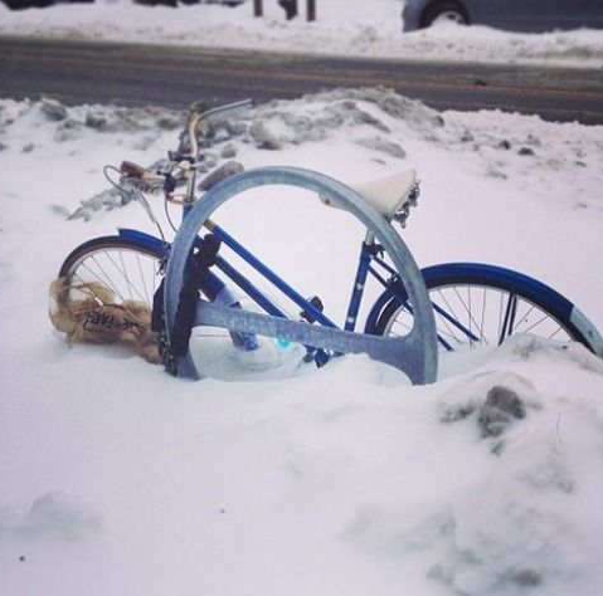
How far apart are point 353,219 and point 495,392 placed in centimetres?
248

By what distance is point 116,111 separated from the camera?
756cm

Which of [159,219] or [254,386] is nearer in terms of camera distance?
[254,386]

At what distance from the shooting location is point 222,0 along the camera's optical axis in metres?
21.9

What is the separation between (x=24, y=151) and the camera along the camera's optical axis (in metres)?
6.70

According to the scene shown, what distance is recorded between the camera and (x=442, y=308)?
2876mm

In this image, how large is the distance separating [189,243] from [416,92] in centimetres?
712

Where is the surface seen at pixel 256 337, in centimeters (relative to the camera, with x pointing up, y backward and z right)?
(-15, -306, -17)

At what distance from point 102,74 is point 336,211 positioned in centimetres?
808

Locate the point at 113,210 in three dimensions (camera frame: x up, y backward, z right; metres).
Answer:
(0.54, -4.93, -1.15)

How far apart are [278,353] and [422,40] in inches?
448

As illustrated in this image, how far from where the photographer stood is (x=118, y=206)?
4945 mm

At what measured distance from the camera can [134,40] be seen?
16.1 m

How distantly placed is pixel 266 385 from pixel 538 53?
34.9 ft

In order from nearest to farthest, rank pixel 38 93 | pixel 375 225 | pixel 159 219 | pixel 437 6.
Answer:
pixel 375 225
pixel 159 219
pixel 38 93
pixel 437 6

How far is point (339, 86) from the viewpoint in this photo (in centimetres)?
993

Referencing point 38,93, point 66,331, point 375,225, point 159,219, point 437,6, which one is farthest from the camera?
point 437,6

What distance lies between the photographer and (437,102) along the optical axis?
8659 millimetres

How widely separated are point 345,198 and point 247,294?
0.66 meters

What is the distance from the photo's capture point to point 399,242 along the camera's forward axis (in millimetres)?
2490

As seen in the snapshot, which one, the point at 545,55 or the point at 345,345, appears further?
the point at 545,55

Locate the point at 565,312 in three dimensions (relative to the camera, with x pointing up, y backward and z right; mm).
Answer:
(-47, -2563, 855)

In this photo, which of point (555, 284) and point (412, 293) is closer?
point (412, 293)
